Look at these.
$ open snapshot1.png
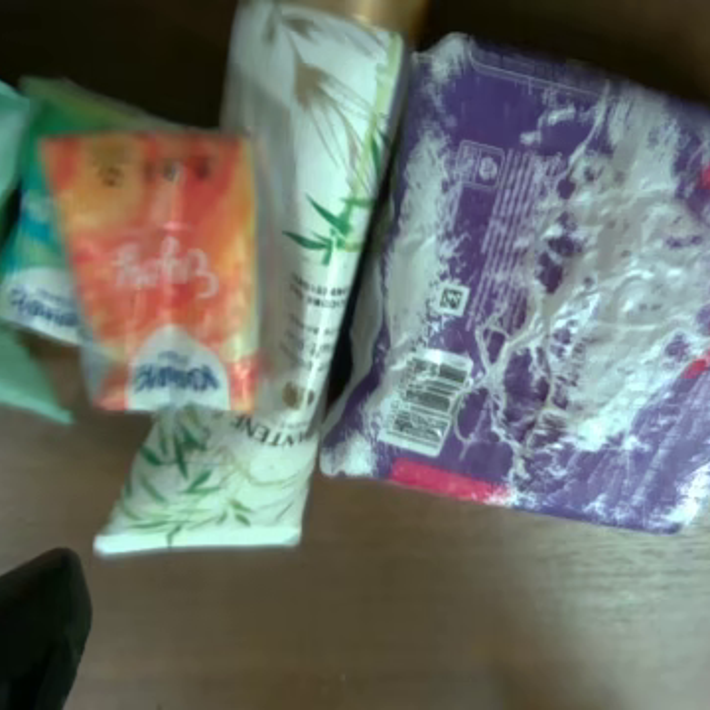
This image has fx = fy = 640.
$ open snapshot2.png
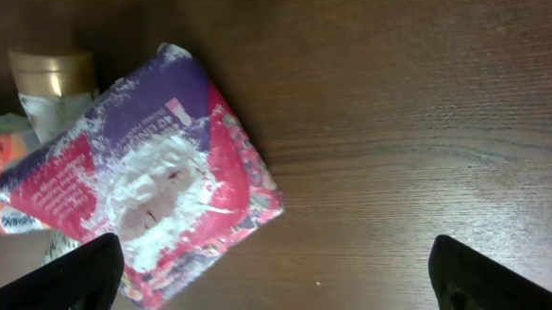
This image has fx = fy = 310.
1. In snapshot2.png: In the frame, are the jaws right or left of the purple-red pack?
right
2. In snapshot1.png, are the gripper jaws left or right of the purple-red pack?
left
